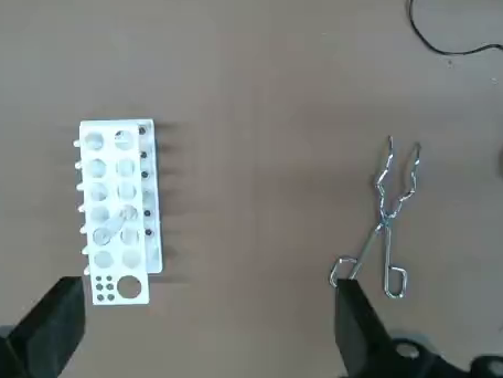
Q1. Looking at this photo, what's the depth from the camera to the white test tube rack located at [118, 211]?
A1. 51.0 centimetres

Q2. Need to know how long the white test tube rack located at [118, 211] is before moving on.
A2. 22.4 centimetres

